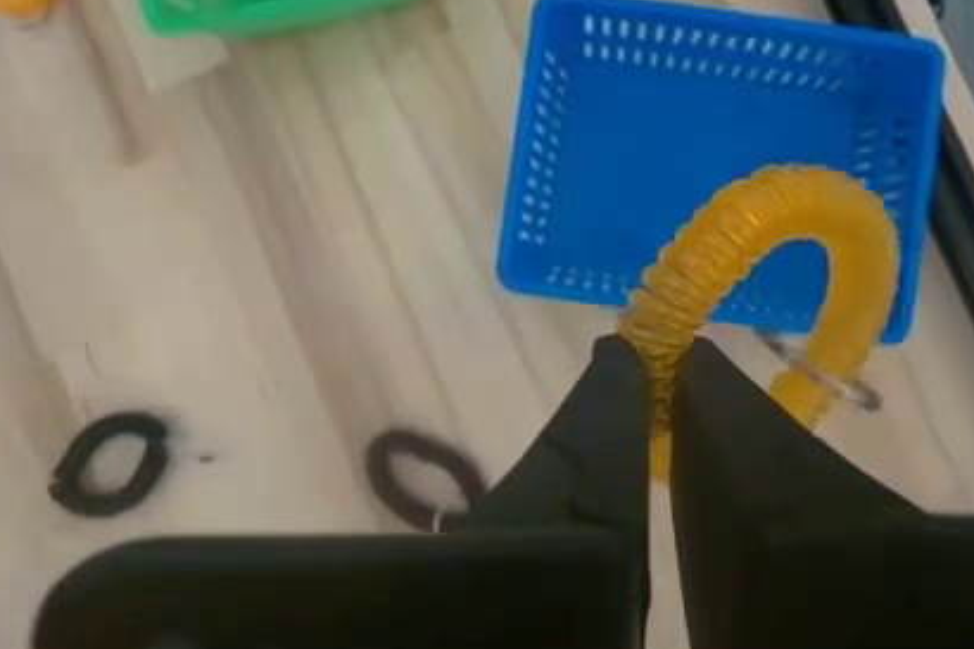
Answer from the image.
i need the depth for the black keychain at (134, 424)
Measure in mm. A rough figure will do. Just the number. Answer: 339
the depth at the blue basket at (682, 93) in mm? A rough figure will do. Just the number. Answer: 336
Measure the black keychain at (134, 424) for me, longest side. Measure in mm. A rough figure will do. Just the number. Answer: 58
How much is the distance from the black keychain at (134, 424) to the blue basket at (682, 93) in mm? A rough figure will do. Just the number. Answer: 283
gripper aperture needed for the black keychain at (134, 424) in mm? A rough figure will do. Just the number. Answer: 41
